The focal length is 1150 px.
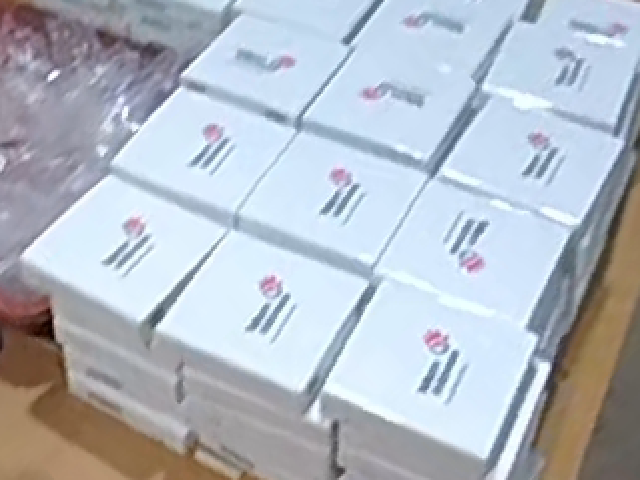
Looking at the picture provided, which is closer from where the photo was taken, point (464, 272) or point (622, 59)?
point (464, 272)

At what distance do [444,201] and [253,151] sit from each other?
0.377 feet

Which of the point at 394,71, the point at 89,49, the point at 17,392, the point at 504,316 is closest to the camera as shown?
the point at 504,316

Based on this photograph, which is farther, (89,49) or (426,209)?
(89,49)

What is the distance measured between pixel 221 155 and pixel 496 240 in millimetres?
166

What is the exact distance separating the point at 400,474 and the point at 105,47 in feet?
1.311

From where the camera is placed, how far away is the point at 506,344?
602mm

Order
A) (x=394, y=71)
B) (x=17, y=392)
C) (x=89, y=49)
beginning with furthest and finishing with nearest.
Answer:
(x=89, y=49) → (x=394, y=71) → (x=17, y=392)

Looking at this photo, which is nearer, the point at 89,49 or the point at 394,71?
the point at 394,71

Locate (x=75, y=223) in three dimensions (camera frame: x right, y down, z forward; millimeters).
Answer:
(-137, -9, 634)

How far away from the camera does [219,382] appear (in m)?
0.603

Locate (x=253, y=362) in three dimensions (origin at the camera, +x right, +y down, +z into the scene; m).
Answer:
(-0.034, 0.062, 0.585)

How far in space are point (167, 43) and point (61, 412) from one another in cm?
28.7

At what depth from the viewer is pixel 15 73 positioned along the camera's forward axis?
2.778 ft

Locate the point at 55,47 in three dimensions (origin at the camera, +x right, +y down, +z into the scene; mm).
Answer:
(-197, -144, 839)

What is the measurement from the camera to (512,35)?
0.784m

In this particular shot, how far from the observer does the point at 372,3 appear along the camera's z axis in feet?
2.630

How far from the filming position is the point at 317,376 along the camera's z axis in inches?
22.85

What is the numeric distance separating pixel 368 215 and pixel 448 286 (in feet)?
0.211

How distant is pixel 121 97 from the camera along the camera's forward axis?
0.787 meters

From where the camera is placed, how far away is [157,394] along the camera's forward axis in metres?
0.643

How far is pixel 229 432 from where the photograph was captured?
63.4cm

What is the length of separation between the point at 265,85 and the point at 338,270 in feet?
0.524
